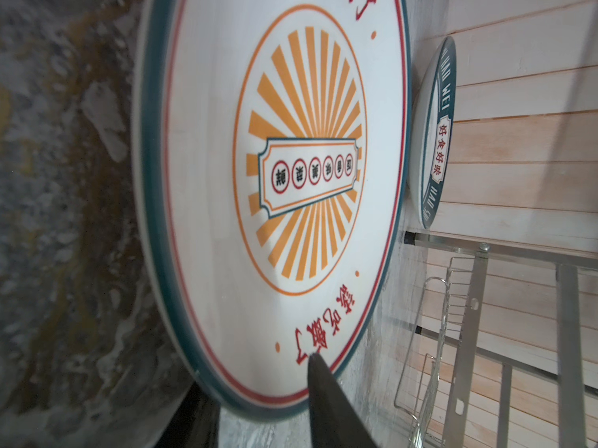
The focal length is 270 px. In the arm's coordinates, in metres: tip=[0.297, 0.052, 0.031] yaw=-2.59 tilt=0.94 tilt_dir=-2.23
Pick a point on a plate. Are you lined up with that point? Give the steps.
Plate: at (261, 179)
Spot straight below the gripper: (254, 360)
Offset right in the picture ≈ 0.012 m
Offset up in the picture ≈ 0.062 m
Picture right, in the arm's axes = (cos(yaw), sin(yaw)) = (cos(-2.59), sin(-2.59)) = (-0.852, -0.524)
Picture up, in the arm's axes = (-sin(yaw), cos(yaw)) = (0.524, -0.852)
Move = offset right × picture right + offset up × picture up = 0.012 × (-0.852, -0.524) + 0.062 × (0.524, -0.852) = (0.022, -0.059) m
Target = tip + move = (0.297, 0.052) + (0.022, -0.059) = (0.319, -0.007) m
Length of the move = √(0.022² + (-0.059)²) = 0.063 m
Lined up (within 0.02 m)? 0.063 ≥ 0.02, so no
